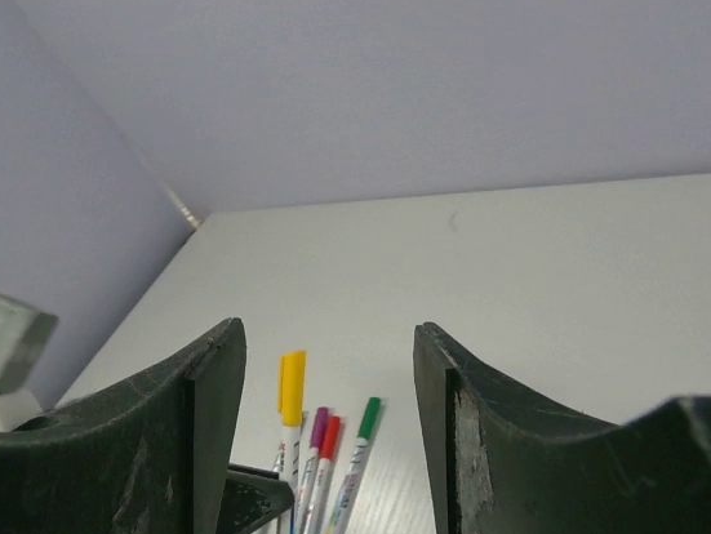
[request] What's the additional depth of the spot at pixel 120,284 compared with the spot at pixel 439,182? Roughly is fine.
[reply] 16 cm
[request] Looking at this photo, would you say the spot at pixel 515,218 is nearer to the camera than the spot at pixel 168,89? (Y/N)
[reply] Y
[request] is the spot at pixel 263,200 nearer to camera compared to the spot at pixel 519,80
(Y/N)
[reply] N
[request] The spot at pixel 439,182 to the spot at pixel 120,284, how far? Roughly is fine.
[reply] 54 cm
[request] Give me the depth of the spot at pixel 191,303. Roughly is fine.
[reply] 72 cm
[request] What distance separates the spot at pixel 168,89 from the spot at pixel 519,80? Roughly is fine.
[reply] 48 cm
